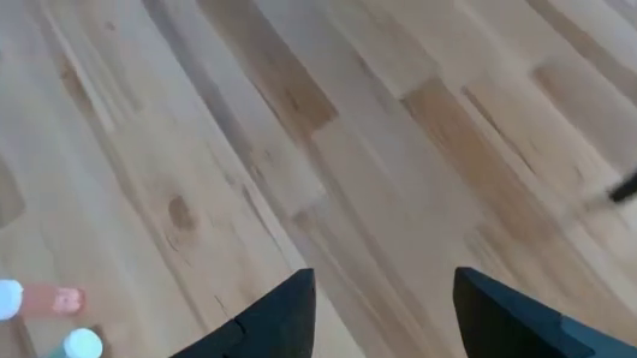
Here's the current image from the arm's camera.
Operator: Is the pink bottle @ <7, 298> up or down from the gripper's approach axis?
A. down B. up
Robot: A
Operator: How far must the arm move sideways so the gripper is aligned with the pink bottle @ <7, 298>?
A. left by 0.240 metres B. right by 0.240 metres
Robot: A
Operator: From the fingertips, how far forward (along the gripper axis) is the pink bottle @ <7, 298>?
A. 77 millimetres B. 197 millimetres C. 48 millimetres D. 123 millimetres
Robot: D
